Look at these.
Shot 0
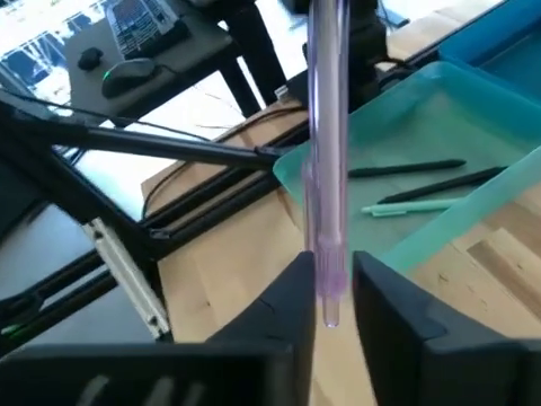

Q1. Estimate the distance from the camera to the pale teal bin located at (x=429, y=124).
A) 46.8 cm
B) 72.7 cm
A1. A

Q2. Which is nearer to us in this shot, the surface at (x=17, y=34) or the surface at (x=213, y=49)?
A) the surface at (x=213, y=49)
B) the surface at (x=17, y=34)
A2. A

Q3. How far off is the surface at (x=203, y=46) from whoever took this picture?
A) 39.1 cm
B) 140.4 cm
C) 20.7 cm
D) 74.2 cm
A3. D

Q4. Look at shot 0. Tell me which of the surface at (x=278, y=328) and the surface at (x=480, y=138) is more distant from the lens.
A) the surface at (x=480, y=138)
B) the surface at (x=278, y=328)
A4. A

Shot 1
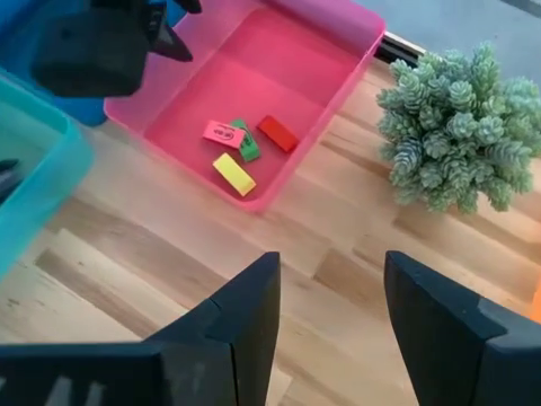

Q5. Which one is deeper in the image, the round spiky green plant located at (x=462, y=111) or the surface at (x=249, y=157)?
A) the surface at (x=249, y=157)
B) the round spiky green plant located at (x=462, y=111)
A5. A

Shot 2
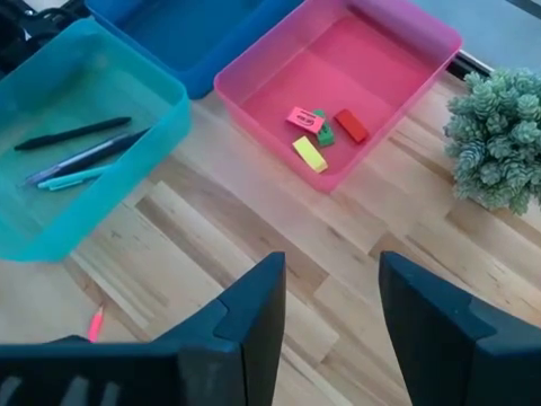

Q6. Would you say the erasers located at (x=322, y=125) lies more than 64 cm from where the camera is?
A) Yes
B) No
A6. B

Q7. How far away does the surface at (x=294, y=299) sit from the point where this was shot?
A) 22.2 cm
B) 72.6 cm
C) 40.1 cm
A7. C

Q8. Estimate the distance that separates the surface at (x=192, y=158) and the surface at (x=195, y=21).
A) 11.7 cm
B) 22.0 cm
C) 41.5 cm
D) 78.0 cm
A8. B

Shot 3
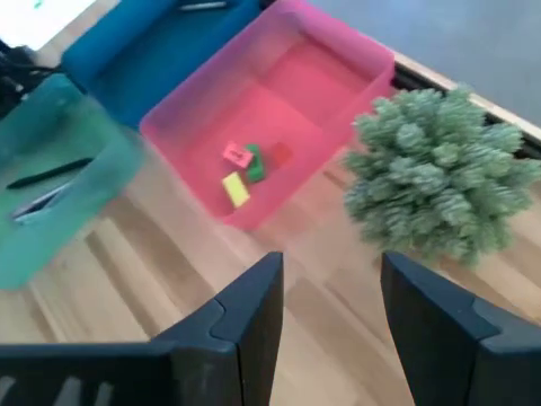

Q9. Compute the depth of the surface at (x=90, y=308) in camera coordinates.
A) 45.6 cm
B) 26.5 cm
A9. A

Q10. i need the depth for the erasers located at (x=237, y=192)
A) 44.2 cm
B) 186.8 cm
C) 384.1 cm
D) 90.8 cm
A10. A

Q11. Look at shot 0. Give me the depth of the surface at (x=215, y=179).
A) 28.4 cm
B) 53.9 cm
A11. B

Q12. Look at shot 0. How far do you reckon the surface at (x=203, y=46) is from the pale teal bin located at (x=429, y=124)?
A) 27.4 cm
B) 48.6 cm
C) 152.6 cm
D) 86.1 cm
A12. B

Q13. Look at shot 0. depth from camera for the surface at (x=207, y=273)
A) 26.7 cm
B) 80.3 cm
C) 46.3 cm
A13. C

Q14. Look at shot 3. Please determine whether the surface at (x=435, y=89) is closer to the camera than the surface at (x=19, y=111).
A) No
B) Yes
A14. B

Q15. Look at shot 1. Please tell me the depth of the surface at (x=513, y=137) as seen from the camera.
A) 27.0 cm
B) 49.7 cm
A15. A

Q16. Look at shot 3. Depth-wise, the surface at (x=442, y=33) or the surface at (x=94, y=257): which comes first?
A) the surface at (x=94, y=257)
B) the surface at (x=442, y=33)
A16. A

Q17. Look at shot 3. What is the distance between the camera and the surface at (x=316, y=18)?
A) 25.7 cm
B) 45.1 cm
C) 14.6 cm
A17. B

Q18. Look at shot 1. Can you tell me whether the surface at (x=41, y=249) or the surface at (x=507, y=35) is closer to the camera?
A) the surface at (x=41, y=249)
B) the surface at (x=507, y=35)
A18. A

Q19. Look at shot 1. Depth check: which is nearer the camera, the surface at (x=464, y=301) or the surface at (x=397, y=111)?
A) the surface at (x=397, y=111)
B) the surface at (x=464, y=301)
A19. B

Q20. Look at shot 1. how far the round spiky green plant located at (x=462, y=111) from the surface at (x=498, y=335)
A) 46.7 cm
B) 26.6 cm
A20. B

